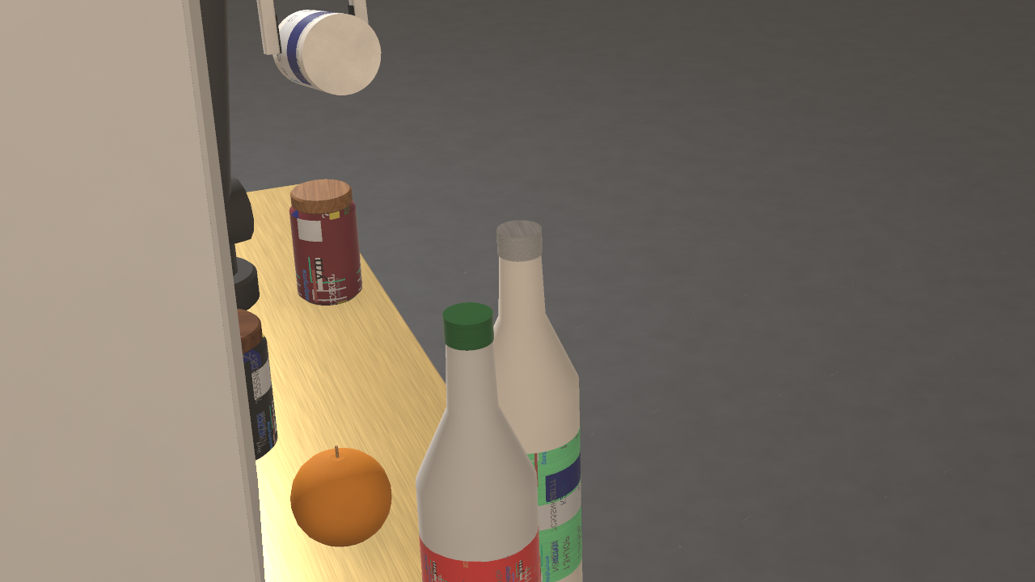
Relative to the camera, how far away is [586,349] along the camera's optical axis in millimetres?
2818

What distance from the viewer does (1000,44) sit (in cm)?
436.9

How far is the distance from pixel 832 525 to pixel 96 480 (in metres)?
1.477

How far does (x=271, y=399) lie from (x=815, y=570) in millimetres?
1089

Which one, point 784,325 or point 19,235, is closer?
point 19,235

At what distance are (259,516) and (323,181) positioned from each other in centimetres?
46.9

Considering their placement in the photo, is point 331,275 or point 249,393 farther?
point 331,275

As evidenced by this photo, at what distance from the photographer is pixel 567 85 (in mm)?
4166

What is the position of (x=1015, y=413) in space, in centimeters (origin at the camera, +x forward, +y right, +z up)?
(256.9, 81.1, -19.9)

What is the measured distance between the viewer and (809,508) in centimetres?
234.0

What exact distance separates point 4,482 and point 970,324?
2.166 m

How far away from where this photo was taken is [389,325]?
1.595m

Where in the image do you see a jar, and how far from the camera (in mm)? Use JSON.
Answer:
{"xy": [325, 242], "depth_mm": 1604}

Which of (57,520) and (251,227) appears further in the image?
(251,227)

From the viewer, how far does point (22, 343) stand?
0.986m

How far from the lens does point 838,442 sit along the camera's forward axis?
250.6cm

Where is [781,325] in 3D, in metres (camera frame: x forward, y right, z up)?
(2.879, 0.481, -0.063)

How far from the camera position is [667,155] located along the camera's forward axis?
12.060 feet
